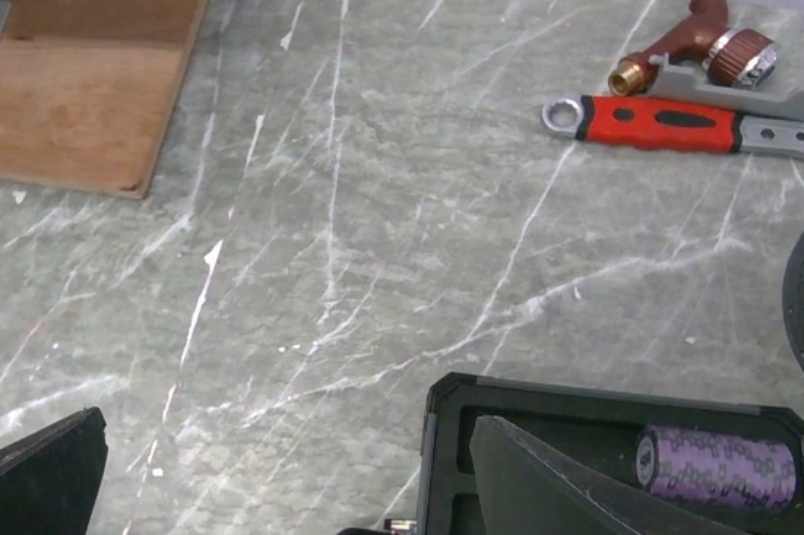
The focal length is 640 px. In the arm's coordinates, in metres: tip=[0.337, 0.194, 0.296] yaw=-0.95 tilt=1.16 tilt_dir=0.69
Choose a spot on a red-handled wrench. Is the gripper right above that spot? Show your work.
Red-handled wrench: pixel (673, 124)
Going straight down, the gripper lands at: (371, 497)
Offset right in the picture ≈ 0.219 m
Offset up in the picture ≈ 0.250 m
Picture right, in the arm's axes = (cos(yaw), sin(yaw)) = (cos(-0.95), sin(-0.95)) = (0.582, -0.813)
Picture up, in the arm's axes = (-sin(yaw), cos(yaw)) = (0.813, 0.582)
Move = offset right × picture right + offset up × picture up = 0.219 × (0.582, -0.813) + 0.250 × (0.813, 0.582) = (0.331, -0.033) m
Goal = tip + move = (0.337, 0.194) + (0.331, -0.033) = (0.668, 0.161) m
Distance to move = √(0.331² + (-0.033)²) = 0.333 m
Lined up (within 0.02 m)? 0.333 ≥ 0.02, so no
